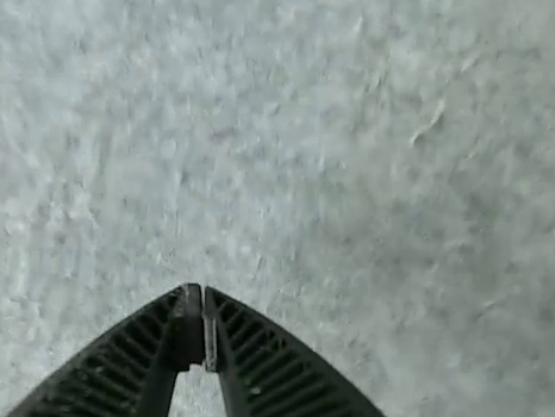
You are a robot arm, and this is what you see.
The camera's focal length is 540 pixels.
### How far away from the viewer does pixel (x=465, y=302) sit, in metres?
0.206 m

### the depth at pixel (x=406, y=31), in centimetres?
21.4 cm

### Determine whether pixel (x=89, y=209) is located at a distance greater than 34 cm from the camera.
no

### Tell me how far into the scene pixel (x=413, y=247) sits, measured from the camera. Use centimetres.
20.6 cm

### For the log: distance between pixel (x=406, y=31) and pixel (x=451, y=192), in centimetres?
6.4 cm

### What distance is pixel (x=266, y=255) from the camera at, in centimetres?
20.2 cm

